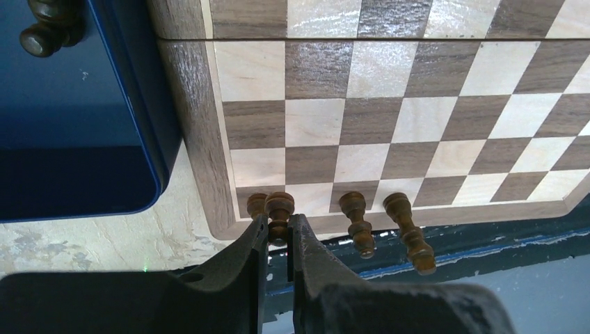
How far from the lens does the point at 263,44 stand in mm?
129

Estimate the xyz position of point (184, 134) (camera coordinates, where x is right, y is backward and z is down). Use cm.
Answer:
(-6.0, -15.6, -1.8)

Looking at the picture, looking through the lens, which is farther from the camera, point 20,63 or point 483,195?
point 483,195

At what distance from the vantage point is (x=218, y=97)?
0.143 metres

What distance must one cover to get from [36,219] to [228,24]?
124 mm

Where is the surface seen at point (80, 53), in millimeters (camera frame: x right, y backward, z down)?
(-107, -144, -57)

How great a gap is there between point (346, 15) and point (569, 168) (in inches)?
7.77

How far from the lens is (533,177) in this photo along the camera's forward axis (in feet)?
0.683

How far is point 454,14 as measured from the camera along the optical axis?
129 mm

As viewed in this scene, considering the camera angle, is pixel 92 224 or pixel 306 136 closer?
pixel 306 136

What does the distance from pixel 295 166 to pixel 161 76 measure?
8.4cm

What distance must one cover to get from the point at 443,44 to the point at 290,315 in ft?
1.068

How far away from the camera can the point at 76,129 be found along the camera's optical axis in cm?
17.0

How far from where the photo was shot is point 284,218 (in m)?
0.144

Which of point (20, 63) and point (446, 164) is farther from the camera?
point (446, 164)

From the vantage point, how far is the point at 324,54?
0.135 m

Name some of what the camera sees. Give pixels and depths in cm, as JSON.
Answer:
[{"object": "blue tray", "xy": [69, 139], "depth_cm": 17.4}]

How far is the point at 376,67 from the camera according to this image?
0.142 meters
